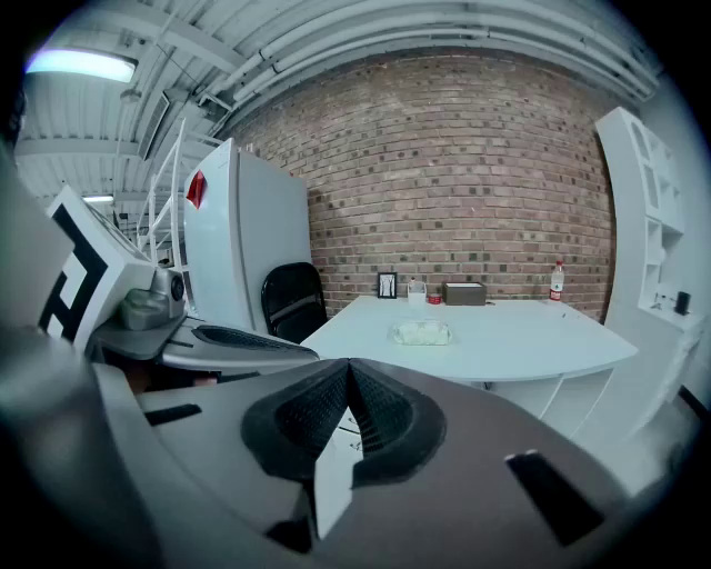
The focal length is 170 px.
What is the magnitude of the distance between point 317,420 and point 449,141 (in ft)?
3.797

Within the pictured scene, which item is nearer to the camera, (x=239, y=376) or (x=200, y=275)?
(x=239, y=376)

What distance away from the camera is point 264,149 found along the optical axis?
109.3 centimetres

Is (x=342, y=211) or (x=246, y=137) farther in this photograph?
(x=246, y=137)

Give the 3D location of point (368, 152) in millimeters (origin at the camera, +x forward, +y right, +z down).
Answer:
(851, 85, -747)

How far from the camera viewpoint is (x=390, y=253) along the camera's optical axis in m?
0.933

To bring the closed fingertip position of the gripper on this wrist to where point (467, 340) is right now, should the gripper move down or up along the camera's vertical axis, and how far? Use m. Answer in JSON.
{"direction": "down", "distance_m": 0.142}

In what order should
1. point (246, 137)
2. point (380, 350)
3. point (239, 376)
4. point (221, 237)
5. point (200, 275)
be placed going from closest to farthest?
point (239, 376) → point (380, 350) → point (221, 237) → point (200, 275) → point (246, 137)

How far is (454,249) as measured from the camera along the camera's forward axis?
2.639 feet

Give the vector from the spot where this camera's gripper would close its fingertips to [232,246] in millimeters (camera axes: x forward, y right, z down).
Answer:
(429, -440, -176)

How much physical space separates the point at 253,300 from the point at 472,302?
98.6cm

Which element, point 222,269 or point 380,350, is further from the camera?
point 222,269

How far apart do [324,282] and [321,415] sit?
106.3 cm

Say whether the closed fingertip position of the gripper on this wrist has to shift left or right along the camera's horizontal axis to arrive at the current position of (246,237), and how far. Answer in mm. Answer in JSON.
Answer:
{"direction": "left", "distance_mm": 418}

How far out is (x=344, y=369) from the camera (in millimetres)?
99

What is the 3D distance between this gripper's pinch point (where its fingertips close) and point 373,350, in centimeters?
40.7

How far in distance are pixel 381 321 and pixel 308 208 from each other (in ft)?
2.848

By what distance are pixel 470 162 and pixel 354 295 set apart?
40.08 inches

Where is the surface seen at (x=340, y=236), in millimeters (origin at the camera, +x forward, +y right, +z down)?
(1019, -82, -268)

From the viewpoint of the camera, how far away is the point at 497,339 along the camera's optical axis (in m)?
0.428

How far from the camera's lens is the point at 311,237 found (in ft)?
3.580

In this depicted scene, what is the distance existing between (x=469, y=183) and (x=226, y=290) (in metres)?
1.252

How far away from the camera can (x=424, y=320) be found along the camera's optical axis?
0.476 metres

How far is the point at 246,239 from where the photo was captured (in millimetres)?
589

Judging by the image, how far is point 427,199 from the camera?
80.3cm

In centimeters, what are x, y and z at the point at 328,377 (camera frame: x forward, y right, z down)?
(8.4, -1.4, 5.4)

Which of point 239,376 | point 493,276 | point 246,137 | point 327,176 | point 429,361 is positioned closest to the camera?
point 239,376
